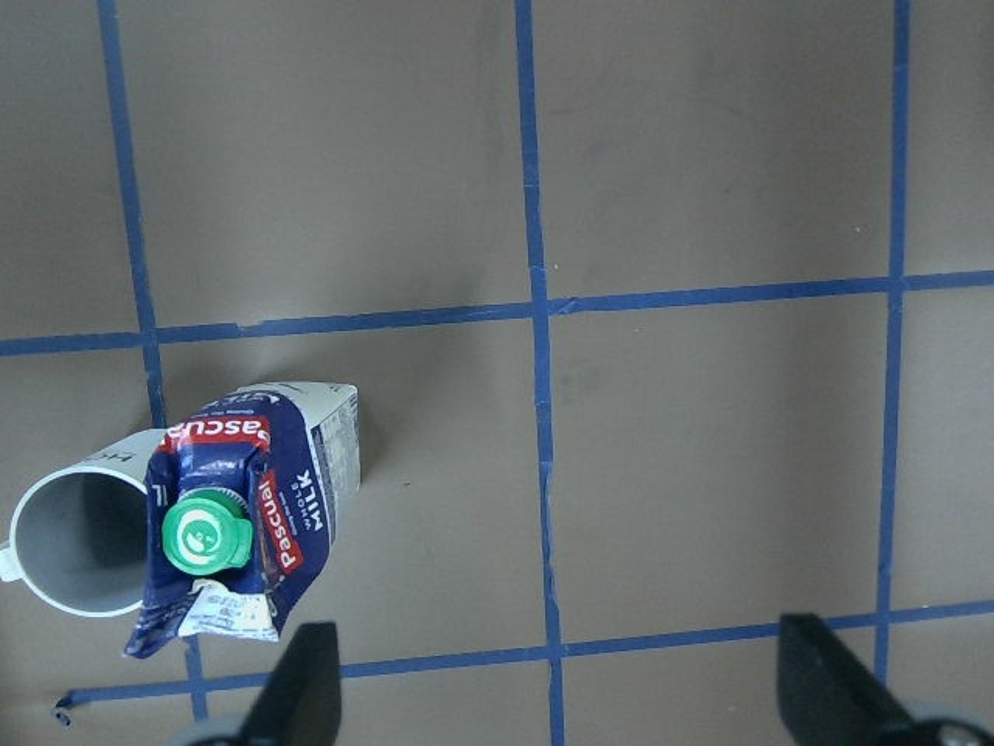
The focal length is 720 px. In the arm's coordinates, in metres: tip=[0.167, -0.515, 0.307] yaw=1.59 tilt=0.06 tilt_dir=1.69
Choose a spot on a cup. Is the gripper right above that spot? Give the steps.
Cup: at (78, 547)
Where the gripper would land: (493, 413)
Error right in the image ≈ -0.240 m
Error up in the image ≈ -0.061 m
Image right, in the arm's axes = (cos(yaw), sin(yaw)) = (cos(1.59), sin(1.59)) = (-0.019, 1.000)
Image up, in the arm's axes = (-sin(yaw), cos(yaw)) = (-1.000, -0.019)
Move = error right * image right + error up * image up = -0.240 * (-0.019, 1.000) + (-0.061) * (-1.000, -0.019) = (0.066, -0.239) m
New position = tip + move = (0.167, -0.515) + (0.066, -0.239) = (0.233, -0.754) m
Length of the move = sqrt(0.066^2 + (-0.239)^2) = 0.248 m
Lined up (within 0.02 m)? 0.248 >= 0.02, so no
